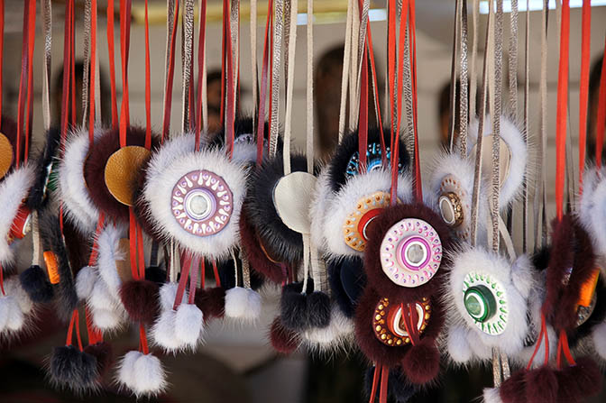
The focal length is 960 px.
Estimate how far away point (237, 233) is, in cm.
68.7
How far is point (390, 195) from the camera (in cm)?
64.9
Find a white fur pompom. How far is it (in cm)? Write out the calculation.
Location: (188, 325)
Edges: (188, 304), (190, 347)
Apparent size = sqrt((190 - 188)^2 + (347 - 304)^2) = 43 px
Physical size ≈ 3.1 cm
Depth = focal length * physical size / apparent size = 960 * 3.1 / 43 = 69.2 cm
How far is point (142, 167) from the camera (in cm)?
71.6
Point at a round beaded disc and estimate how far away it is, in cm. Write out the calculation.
Location: (410, 252)
Edges: (405, 286), (417, 218)
Apparent size = sqrt((417 - 405)^2 + (286 - 218)^2) = 69 px
Physical size ≈ 4.5 cm
Depth = focal length * physical size / apparent size = 960 * 4.5 / 69 = 62.6 cm
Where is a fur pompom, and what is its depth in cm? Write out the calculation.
Location: (168, 179)
Edges: (163, 145), (227, 257)
Apparent size = sqrt((227 - 163)^2 + (257 - 145)^2) = 129 px
Physical size ≈ 9.2 cm
Depth = focal length * physical size / apparent size = 960 * 9.2 / 129 = 68.5 cm
